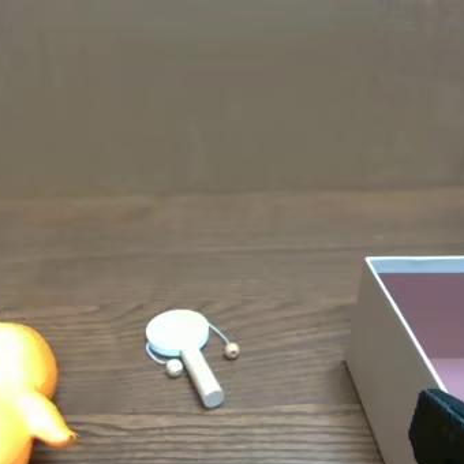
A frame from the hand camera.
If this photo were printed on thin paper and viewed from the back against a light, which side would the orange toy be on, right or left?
right
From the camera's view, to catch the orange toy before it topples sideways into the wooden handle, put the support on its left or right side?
right
